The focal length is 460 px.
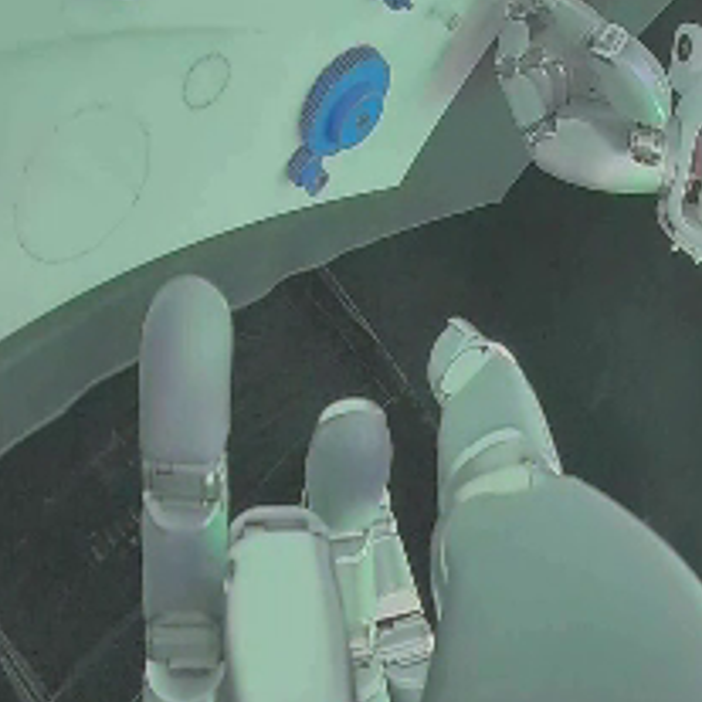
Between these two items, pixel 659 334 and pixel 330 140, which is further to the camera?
pixel 659 334

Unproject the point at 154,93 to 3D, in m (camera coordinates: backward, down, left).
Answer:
(-0.193, -0.091, 0.087)

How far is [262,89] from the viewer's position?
242 millimetres

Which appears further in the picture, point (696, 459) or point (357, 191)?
point (696, 459)

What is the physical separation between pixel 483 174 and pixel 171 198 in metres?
0.503

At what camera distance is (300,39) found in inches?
9.11

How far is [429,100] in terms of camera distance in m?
0.374

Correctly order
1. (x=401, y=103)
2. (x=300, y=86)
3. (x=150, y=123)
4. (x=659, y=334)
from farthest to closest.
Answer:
1. (x=659, y=334)
2. (x=401, y=103)
3. (x=300, y=86)
4. (x=150, y=123)

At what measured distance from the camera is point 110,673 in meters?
0.624

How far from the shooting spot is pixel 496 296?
0.915 m

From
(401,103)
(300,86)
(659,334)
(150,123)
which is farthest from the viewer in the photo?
(659,334)

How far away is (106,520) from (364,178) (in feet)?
2.008

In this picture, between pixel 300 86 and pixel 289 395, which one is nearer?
pixel 300 86

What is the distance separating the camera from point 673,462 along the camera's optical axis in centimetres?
84.5

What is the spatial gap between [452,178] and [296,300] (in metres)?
0.377

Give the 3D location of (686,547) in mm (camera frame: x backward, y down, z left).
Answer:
(-866, 351, -814)

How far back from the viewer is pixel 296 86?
25.9 cm

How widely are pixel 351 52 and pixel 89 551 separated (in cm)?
69.8

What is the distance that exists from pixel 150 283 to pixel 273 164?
9.2 cm

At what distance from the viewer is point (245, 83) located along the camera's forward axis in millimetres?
230

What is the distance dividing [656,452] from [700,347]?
225 millimetres

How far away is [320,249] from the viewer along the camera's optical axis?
17.74 inches

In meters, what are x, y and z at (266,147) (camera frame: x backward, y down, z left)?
(-0.280, -0.098, 0.053)
